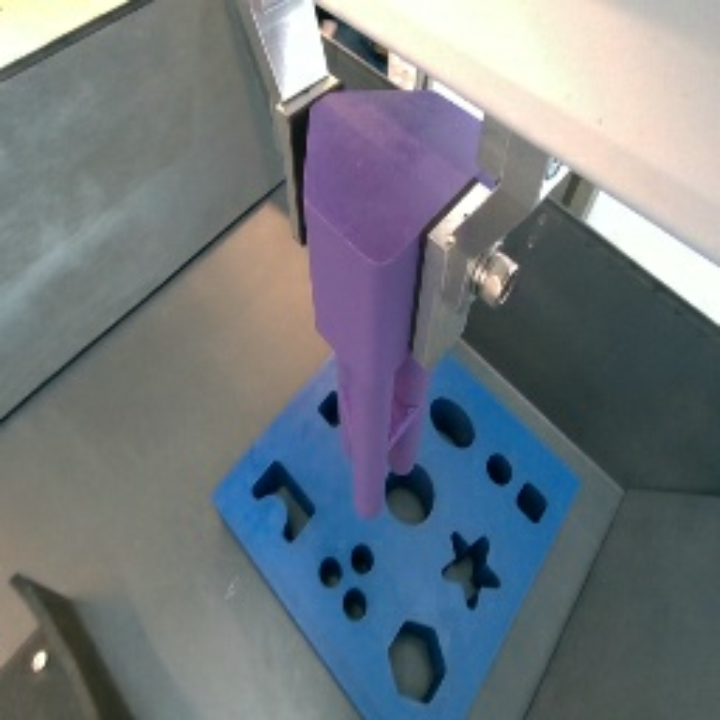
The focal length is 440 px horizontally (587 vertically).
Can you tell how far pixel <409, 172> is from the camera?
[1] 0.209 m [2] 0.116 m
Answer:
2
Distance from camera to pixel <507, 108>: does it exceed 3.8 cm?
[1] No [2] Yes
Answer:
2
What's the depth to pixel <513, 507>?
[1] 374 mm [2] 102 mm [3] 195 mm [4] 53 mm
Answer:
1
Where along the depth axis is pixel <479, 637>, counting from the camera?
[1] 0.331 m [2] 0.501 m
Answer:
1
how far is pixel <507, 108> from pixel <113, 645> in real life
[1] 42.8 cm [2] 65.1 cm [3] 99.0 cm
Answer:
1
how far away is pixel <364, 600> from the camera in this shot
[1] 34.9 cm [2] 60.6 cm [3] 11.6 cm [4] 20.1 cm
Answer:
1
